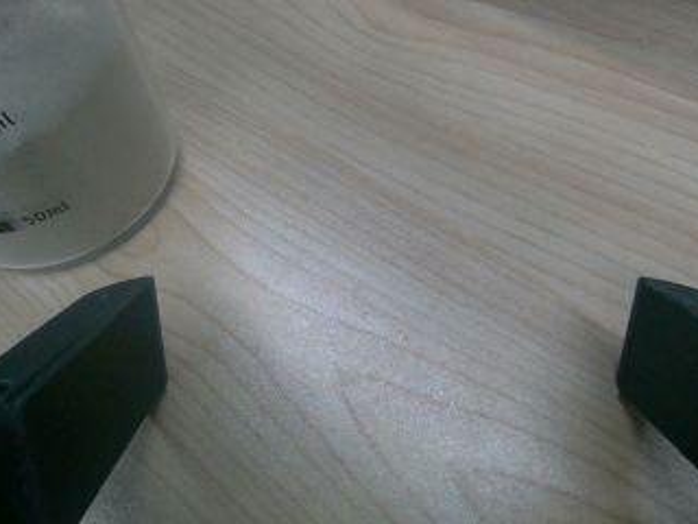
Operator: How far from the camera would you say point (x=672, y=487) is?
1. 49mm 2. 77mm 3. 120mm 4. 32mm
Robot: 2
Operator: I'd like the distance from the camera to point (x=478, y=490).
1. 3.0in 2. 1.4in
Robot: 1
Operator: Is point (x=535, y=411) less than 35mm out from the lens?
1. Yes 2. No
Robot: 2
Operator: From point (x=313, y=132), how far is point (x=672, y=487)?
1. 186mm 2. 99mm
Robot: 2
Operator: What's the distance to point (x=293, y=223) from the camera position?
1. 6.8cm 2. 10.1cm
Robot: 2
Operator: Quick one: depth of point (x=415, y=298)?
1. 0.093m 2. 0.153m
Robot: 1
